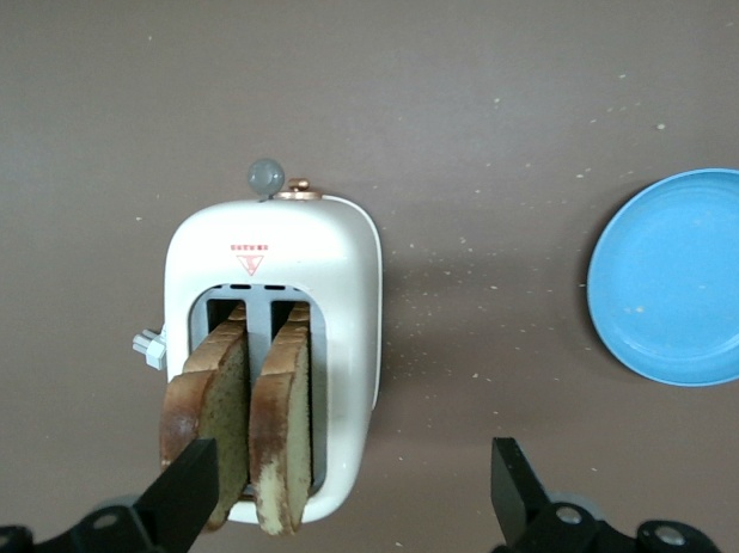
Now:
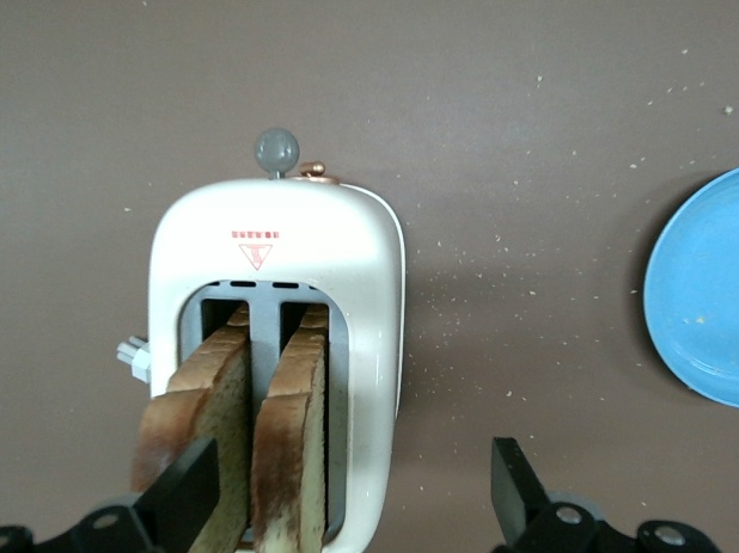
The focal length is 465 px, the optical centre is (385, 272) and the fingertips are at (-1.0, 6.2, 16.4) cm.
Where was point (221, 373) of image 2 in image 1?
[225, 358]
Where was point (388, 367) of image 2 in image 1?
[361, 352]
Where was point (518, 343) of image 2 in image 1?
[482, 331]
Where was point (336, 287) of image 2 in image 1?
[316, 288]
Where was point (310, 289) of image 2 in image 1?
[294, 290]
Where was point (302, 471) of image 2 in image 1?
[287, 430]
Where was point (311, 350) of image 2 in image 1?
[296, 339]
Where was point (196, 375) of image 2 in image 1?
[205, 360]
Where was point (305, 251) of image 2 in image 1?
[290, 260]
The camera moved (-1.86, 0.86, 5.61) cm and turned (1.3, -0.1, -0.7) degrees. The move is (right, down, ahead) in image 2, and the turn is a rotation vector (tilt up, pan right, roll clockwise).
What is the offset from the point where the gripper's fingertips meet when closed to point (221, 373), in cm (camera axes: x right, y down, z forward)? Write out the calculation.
In image 1: (225, 358)
Lens distortion: small
Corrected for the turn = (225, 358) rotated by (-1.3, 0.1, 0.7) degrees = (224, 367)
Disparity in y = 367 - 373 = -6 px, too small to triangulate
Depth ≈ 21.0 cm
Right of the camera = (x - centre x) · depth / focal length = (221 - 385) · 21.0 / 465 = -7.4 cm
Down from the camera = (y - centre y) · depth / focal length = (373 - 272) · 21.0 / 465 = 4.6 cm
Offset = (right, down, depth) - fingertips = (-7.4, 4.6, 21.0) - (-1.0, 6.2, 16.4) = (-6.4, -1.6, 4.6) cm
Between the fingers? no
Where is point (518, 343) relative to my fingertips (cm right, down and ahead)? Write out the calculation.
In image 1: (482, 331)
Lens distortion: small
Corrected for the turn = (482, 331) rotated by (-1.3, 0.1, 0.7) degrees = (482, 343)
Disparity in x = 482 - 518 = -36 px
Pixels from centre = 482 - 385 = 97 px
Depth = (focal length · move right - pixels from centre · move ahead) / disparity = (465 · (-1.86) - 97 · 5.61) / (-36) = (-864.9 - 544.17) / (-36) = -1409.07 / (-36) = 39.1 cm
Right of the camera = (x - centre x) · depth / focal length = (518 - 385) · 39.1 / 465 = 11.2 cm
Down from the camera = (y - centre y) · depth / focal length = (343 - 272) · 39.1 / 465 = 6.0 cm
Offset = (right, down, depth) - fingertips = (11.2, 6.0, 39.1) - (-1.0, 6.2, 16.4) = (12.2, -0.2, 22.7) cm
Between the fingers? no
